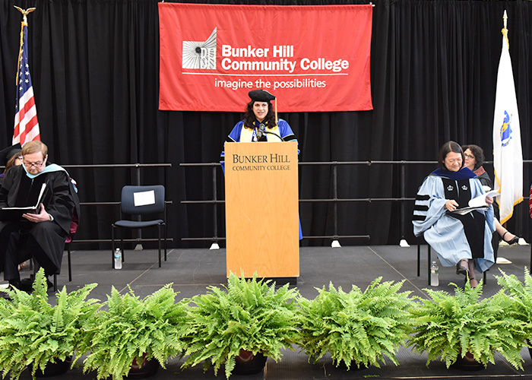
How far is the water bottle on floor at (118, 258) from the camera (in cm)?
458.6
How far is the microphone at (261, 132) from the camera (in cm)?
407.8
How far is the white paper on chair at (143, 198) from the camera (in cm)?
491.8
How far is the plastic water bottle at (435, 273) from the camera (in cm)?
380.3
